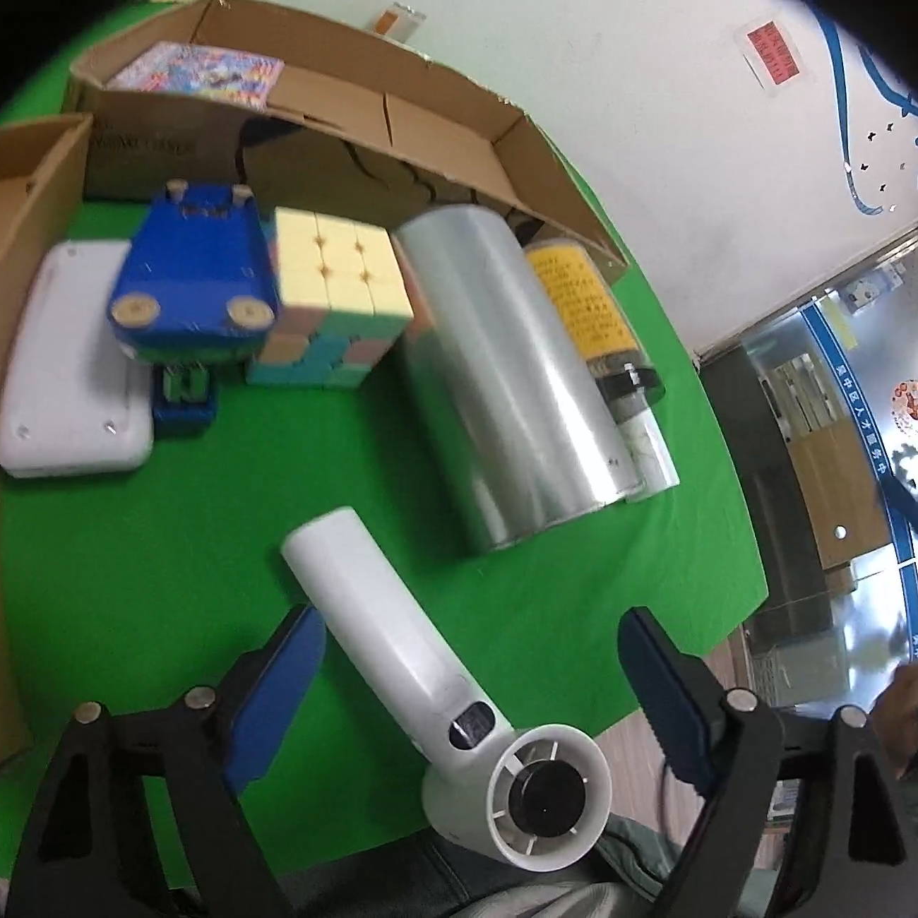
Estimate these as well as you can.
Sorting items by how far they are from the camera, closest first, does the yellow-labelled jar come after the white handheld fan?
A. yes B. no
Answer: A
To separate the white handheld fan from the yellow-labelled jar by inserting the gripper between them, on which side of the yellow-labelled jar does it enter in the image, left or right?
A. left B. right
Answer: A
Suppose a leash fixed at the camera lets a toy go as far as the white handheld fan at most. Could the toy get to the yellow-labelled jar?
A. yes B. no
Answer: B
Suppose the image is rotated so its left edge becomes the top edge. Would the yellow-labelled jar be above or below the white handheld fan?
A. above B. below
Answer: B
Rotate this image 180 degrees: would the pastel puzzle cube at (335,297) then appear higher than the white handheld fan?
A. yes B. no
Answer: B
